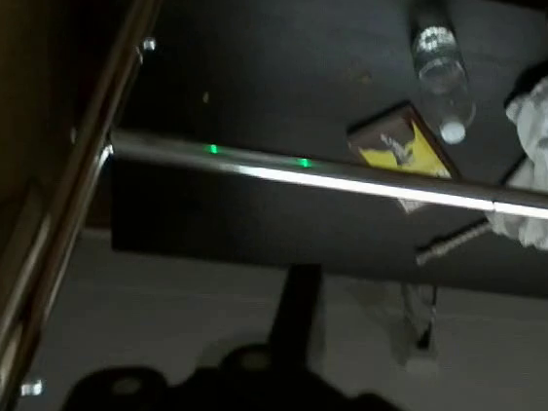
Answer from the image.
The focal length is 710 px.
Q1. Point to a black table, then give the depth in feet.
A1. <275, 22>, 3.0 ft

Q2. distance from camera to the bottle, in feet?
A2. 2.8

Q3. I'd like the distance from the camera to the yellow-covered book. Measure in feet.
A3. 3.3

